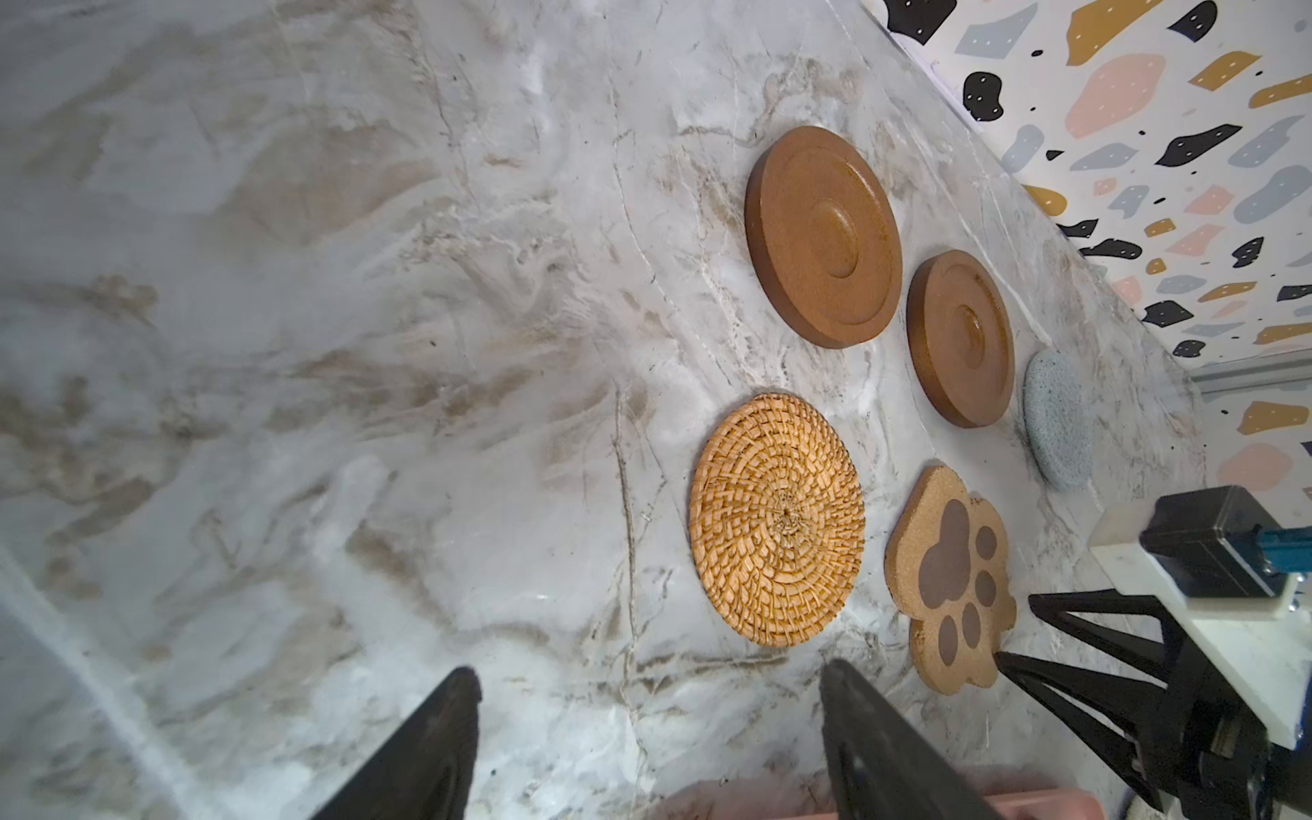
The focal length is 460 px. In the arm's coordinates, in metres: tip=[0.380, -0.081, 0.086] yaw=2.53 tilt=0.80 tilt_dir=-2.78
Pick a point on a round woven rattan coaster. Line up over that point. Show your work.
Round woven rattan coaster: pixel (776, 508)
Going straight down, the gripper lands at: (540, 617)
Error right in the image: about 0.105 m
Error up in the image: about 0.035 m
Image right, in the arm's axes = (cos(yaw), sin(yaw)) = (cos(2.53), sin(2.53)) = (-0.819, 0.574)
Image up, in the arm's axes = (-sin(yaw), cos(yaw)) = (-0.574, -0.819)
Move = error right * image right + error up * image up = 0.105 * (-0.819, 0.574) + 0.035 * (-0.574, -0.819) = (-0.106, 0.032) m
Target = tip + move = (0.380, -0.081) + (-0.106, 0.032) = (0.274, -0.049) m
Length of the move = sqrt((-0.106)^2 + 0.032^2) = 0.111 m
Lined up before the move (within 0.02 m)? 0.111 >= 0.02, so no
